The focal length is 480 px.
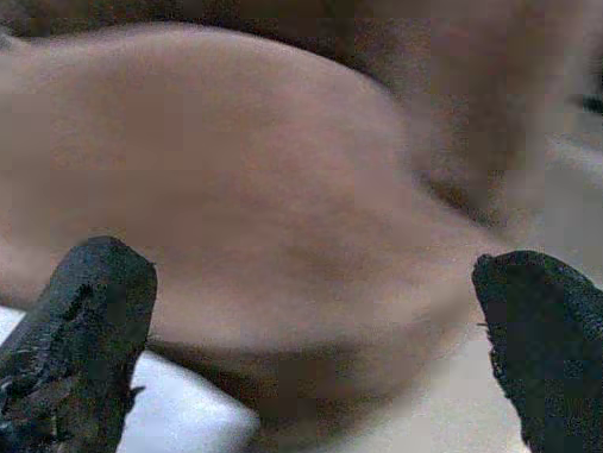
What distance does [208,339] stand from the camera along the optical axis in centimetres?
37.5

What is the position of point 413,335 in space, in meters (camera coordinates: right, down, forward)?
(0.096, 0.095, 0.423)

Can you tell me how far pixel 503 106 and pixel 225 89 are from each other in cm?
32.6

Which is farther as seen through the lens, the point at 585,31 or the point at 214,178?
the point at 214,178

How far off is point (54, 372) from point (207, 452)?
0.275 metres

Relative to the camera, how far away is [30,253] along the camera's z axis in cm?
41.3

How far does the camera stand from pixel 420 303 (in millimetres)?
416

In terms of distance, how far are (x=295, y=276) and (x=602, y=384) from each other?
0.335 meters

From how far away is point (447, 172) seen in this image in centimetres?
45.7

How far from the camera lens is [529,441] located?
3.53 inches

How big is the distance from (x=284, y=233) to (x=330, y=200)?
61mm

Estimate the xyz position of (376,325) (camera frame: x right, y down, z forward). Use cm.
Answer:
(6.1, 8.1, 39.8)

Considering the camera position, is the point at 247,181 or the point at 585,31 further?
the point at 247,181

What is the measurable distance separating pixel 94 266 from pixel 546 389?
0.262 ft

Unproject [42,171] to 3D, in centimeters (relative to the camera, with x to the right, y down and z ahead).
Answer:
(-26.0, -5.5, 47.0)

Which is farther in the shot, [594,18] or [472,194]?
[472,194]

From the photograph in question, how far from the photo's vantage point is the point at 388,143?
54.1cm

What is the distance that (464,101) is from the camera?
0.420m

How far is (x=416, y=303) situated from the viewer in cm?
41.5

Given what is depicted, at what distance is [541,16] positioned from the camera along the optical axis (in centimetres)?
36.2

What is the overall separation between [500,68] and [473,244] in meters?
0.160
